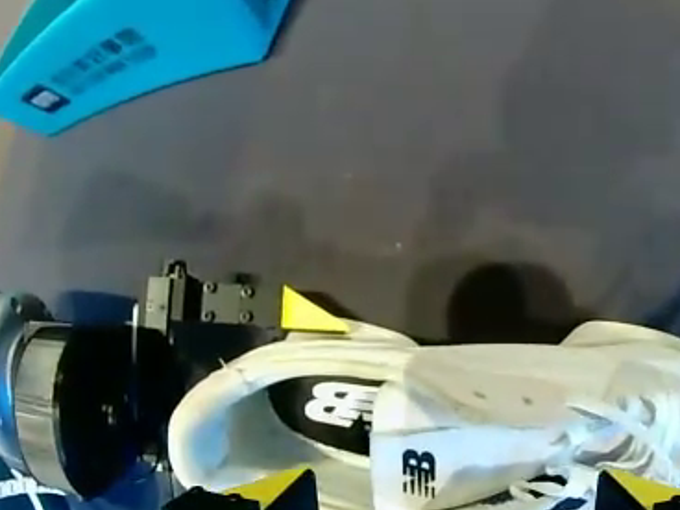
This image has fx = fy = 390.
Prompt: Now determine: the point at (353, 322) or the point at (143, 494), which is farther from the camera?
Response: The point at (143, 494)

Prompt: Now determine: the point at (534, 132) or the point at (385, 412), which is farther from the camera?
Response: The point at (534, 132)

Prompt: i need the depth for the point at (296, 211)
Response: 9.8 inches

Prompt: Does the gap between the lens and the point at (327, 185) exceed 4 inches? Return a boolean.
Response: True

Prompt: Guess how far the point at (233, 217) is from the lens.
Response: 10.5 inches

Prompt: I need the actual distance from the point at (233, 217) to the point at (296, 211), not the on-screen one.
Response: 1.9 inches

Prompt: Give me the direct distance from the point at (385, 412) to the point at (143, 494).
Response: 11.7 inches

